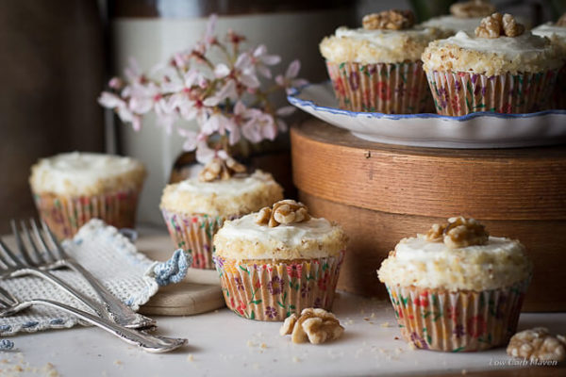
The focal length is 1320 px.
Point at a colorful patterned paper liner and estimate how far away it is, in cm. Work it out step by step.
Position in the image: (457, 317)
Edges: (396, 317), (517, 317)
Size in the image = 517 − 396 = 121 px
Real size ≈ 5.7 cm
Distance = focal length × real size / size in the image = 1320 × 5.7 / 121 = 62.2 cm
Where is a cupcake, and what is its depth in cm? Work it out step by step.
Position in the image: (457, 286)
Edges: (387, 286), (526, 286)
Size in the image = 526 − 387 = 139 px
Real size ≈ 6.6 cm
Distance = focal length × real size / size in the image = 1320 × 6.6 / 139 = 62.7 cm
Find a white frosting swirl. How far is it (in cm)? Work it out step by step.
Position in the image: (457, 265)
Edges: (379, 269), (530, 263)
Size in the image = √((530 − 379)² + (269 − 263)²) = 151 px
Real size ≈ 7.1 cm
Distance = focal length × real size / size in the image = 1320 × 7.1 / 151 = 62.1 cm
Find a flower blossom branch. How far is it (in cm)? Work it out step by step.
Position in the image: (208, 94)
Edges: (98, 98), (306, 81)
Size in the image = √((306 − 98)² + (98 − 81)²) = 209 px
Real size ≈ 12.5 cm
Distance = focal length × real size / size in the image = 1320 × 12.5 / 209 = 78.9 cm
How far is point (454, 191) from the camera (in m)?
0.68
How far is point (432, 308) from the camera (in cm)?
62.2
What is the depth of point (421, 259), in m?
0.62
